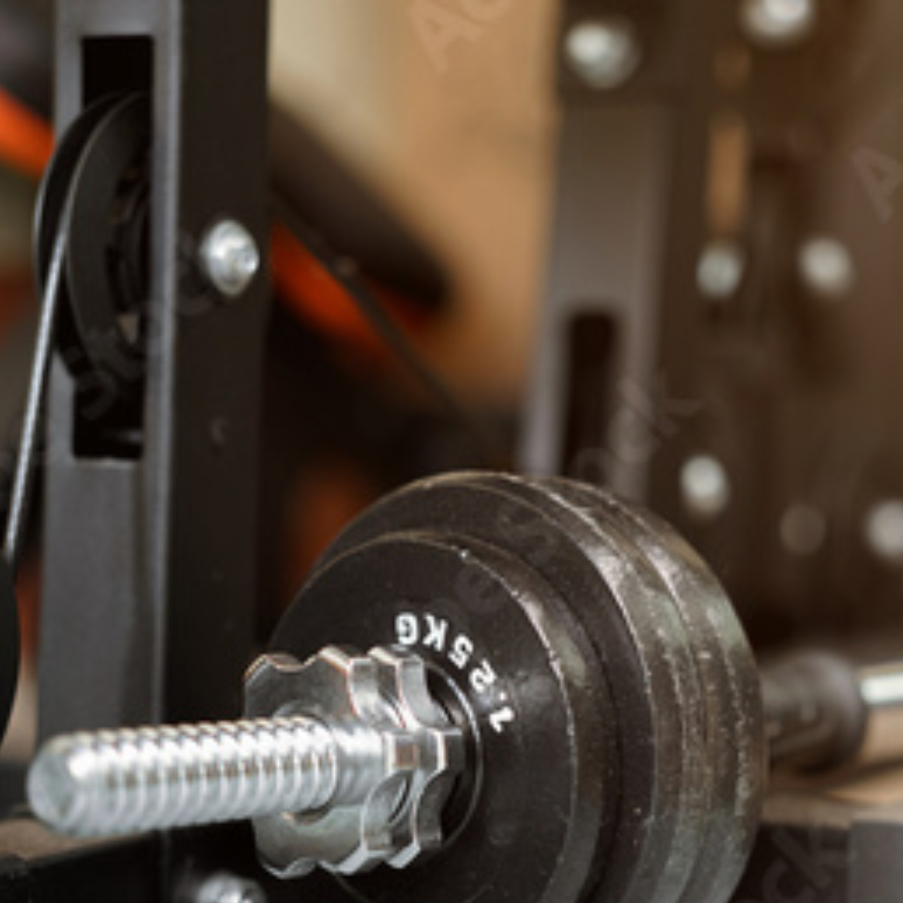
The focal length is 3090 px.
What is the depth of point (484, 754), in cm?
91.6
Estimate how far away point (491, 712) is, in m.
0.917
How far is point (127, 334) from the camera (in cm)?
101.3
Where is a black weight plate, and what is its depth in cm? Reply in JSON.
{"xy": [635, 712], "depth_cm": 91.6}
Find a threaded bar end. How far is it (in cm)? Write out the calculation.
Position in the image: (187, 775)
Edges: (29, 789), (351, 761)
Size in the image = sqrt((351 - 29)**2 + (789 - 761)**2) = 323 px
Physical size ~ 8.6 cm
Depth = focal length * physical size / size in the image = 3090 * 8.6 / 323 = 82.3 cm
